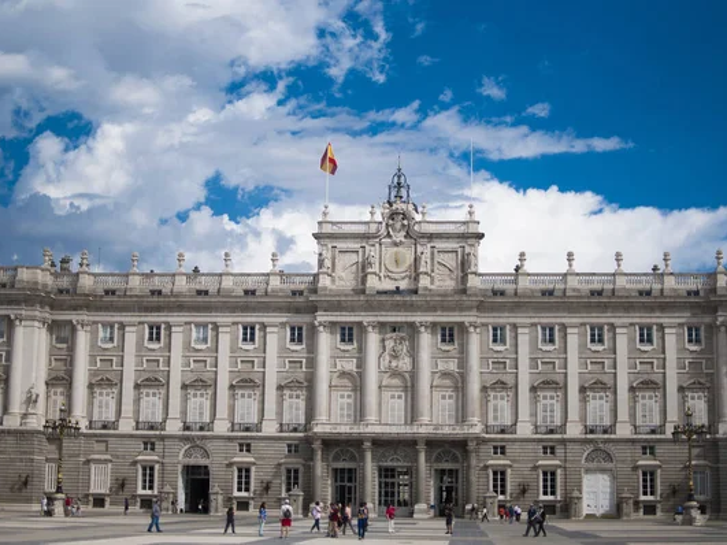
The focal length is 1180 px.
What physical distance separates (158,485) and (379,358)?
16962 millimetres

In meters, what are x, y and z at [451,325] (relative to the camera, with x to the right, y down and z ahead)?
(5.85, 3.52, 79.00)

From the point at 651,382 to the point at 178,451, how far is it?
3168 centimetres

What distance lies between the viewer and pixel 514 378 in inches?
3101

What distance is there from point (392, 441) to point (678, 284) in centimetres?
2184

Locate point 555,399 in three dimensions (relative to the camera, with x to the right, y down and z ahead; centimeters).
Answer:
(1272, 841, 7848)

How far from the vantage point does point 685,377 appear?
3059 inches

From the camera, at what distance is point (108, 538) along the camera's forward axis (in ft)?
153

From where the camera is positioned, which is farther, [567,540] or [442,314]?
[442,314]

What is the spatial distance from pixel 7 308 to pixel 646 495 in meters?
43.9

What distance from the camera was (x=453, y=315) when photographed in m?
78.7

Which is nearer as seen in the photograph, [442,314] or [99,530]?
[99,530]

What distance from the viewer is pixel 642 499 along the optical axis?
7604 cm

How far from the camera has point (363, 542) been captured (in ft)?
157

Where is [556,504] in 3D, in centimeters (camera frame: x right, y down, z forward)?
(1251, 1503, 7660)

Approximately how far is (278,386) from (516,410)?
15991 millimetres

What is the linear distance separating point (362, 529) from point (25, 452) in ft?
115

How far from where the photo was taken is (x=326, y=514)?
2902 inches

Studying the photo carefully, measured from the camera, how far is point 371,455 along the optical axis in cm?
7731

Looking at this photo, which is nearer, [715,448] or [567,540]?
[567,540]

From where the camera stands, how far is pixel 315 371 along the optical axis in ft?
260
